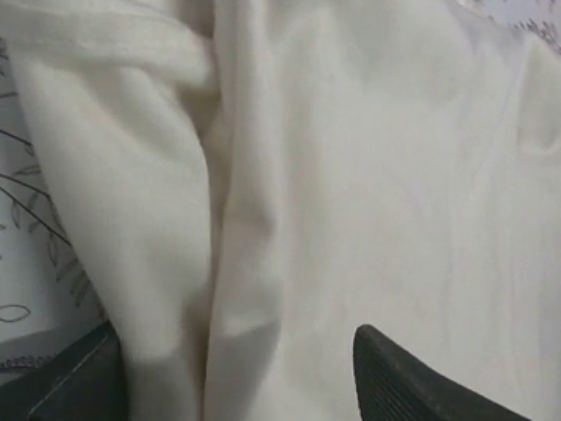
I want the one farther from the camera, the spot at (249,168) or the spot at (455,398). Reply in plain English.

The spot at (249,168), it's more distant.

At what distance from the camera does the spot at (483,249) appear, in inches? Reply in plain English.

Approximately 10.4 inches.

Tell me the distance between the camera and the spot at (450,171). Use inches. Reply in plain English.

That's 9.4 inches.

